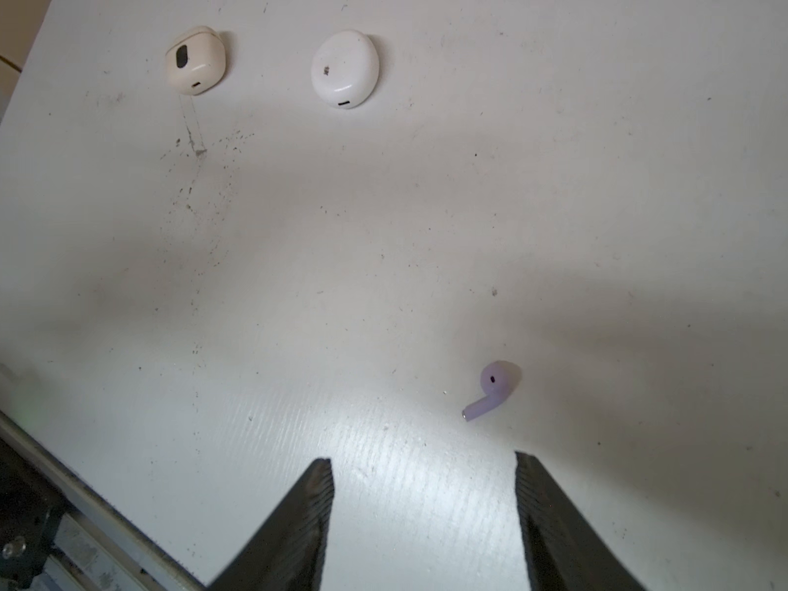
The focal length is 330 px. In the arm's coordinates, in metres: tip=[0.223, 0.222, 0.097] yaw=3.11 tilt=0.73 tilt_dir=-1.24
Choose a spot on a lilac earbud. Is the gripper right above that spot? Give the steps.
Lilac earbud: pixel (496, 380)
Going straight down, the gripper lands at: (470, 426)
Offset right in the picture ≈ 0.015 m
Offset up in the picture ≈ 0.023 m
Picture right, in the arm's axes = (cos(yaw), sin(yaw)) = (cos(3.11), sin(3.11)) = (-1.000, 0.032)
Picture up, in the arm's axes = (-sin(yaw), cos(yaw)) = (-0.032, -1.000)
Move = offset right * picture right + offset up * picture up = 0.015 * (-1.000, 0.032) + 0.023 * (-0.032, -1.000) = (-0.016, -0.023) m
Target = tip + move = (0.223, 0.222) + (-0.016, -0.023) = (0.207, 0.199) m
Distance to move = sqrt((-0.016)^2 + (-0.023)^2) = 0.028 m
Lined up (within 0.02 m)? 0.028 >= 0.02, so no
